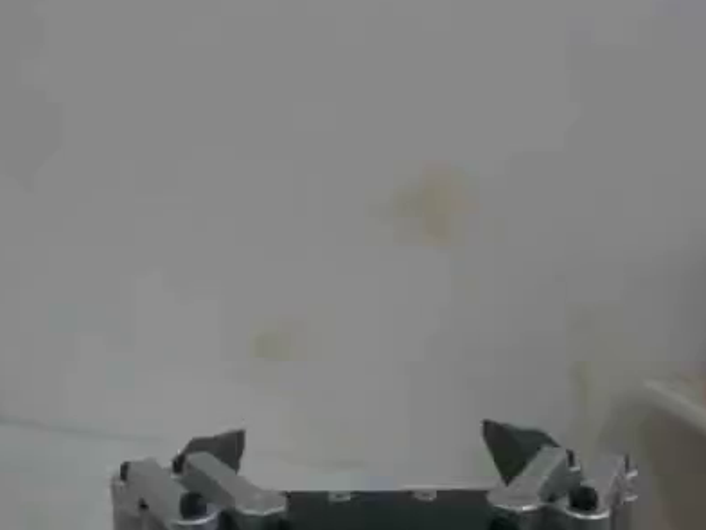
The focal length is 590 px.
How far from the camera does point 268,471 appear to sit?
637mm

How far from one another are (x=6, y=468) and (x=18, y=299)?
0.623ft

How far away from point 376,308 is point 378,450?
17.2 cm

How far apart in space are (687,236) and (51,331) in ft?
2.433

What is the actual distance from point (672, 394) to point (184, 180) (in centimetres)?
59.0

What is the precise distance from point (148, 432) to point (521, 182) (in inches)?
20.39

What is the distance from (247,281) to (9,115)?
0.314 metres

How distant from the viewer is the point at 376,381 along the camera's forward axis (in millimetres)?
682

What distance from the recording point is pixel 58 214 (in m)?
0.645

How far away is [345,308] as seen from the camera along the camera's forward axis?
67.1cm

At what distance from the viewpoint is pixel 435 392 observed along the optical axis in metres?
0.688

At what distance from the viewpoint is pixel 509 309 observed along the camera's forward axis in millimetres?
684

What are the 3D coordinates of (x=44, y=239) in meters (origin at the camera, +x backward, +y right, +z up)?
(-0.646, -0.346, 0.028)

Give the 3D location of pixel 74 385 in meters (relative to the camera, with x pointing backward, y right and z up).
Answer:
(-0.660, -0.322, -0.139)

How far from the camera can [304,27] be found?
0.643 meters

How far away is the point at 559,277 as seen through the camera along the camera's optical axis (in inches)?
26.91

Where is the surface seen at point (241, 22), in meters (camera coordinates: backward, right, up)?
(-0.639, -0.120, 0.259)

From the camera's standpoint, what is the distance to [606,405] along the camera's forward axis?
0.704m
